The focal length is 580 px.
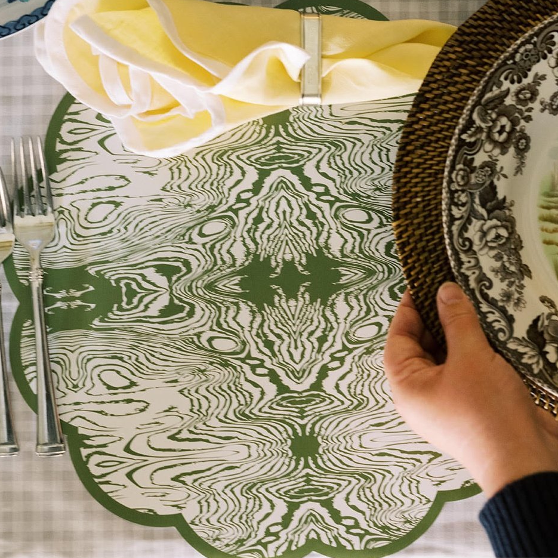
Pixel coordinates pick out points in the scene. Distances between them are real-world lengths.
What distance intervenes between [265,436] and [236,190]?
24cm

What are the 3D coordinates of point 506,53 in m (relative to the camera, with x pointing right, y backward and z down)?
(0.17, -0.44, -0.17)

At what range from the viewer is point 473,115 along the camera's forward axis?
0.45m

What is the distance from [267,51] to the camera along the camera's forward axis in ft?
1.51

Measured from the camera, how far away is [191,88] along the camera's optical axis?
0.49 meters

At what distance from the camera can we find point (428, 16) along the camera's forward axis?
0.56 metres

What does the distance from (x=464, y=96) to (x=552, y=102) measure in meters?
0.09

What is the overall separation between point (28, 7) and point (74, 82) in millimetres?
83

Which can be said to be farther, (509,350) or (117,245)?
(117,245)

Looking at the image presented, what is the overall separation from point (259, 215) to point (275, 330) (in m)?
0.11

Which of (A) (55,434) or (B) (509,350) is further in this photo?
(A) (55,434)

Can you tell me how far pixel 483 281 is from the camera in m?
0.47

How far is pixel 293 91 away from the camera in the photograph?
0.50 m

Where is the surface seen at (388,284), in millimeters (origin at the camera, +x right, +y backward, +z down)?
(106, -567, 5)

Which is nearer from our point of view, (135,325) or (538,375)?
(538,375)

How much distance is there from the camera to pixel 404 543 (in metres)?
0.57

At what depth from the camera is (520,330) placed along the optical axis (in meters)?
0.47

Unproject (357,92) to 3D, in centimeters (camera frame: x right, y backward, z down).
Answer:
(7, -52, -17)

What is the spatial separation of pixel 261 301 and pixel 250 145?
0.50 ft

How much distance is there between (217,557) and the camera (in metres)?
0.58

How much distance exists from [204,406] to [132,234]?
0.60 ft
